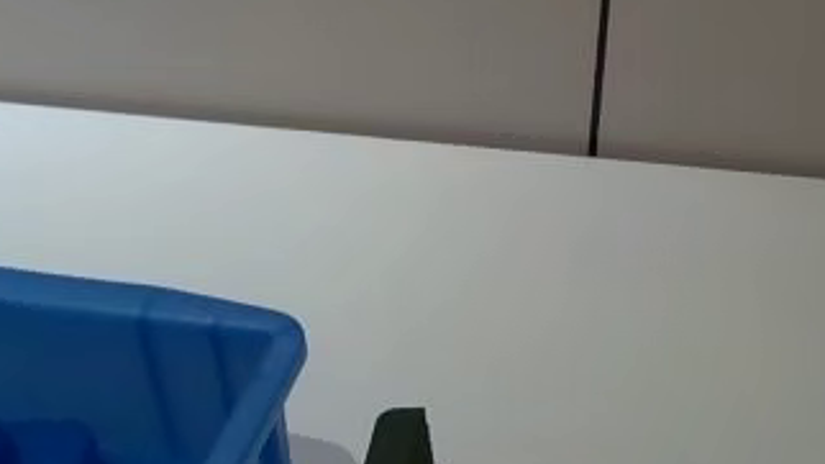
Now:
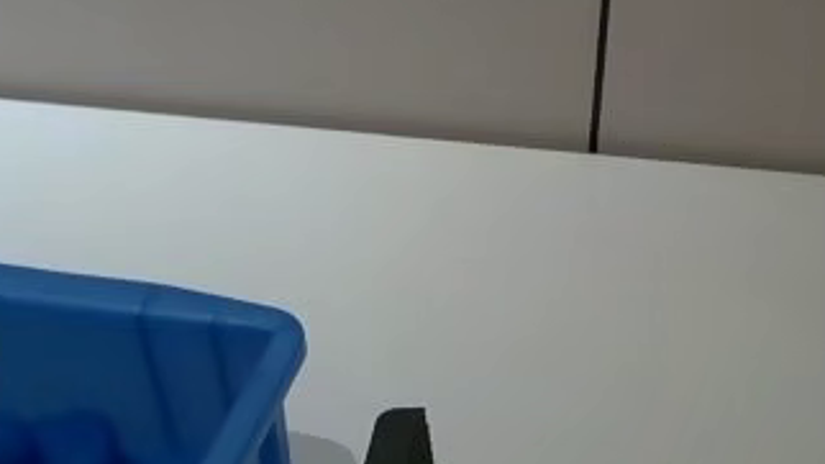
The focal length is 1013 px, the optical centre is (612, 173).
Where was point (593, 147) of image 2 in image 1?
[592, 150]
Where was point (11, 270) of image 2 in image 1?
[12, 273]
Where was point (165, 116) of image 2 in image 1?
[165, 119]
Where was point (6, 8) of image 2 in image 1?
[6, 11]
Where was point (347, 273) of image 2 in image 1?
[347, 275]
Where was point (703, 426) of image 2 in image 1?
[702, 429]
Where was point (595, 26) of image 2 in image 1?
[595, 29]
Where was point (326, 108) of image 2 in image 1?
[326, 111]
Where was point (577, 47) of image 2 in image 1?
[577, 50]
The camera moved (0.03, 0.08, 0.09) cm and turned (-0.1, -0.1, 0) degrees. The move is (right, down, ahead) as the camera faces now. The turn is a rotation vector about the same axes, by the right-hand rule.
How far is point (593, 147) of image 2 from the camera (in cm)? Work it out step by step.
In image 1: (592, 150)
Lens distortion: small
Without the rotation = (592, 150) rotated by (0.1, 0.1, 0) degrees = (594, 148)
Parallax in x = 594 − 593 = 1 px, too small to triangulate
Estimated depth ≈ 53.6 cm
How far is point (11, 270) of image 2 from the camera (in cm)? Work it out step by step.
In image 1: (12, 273)
Lens distortion: small
Without the rotation = (12, 273) rotated by (0.1, 0.1, 0) degrees = (14, 271)
Parallax in x = 14 − 11 = 3 px, too small to triangulate
Estimated depth ≈ 31.9 cm
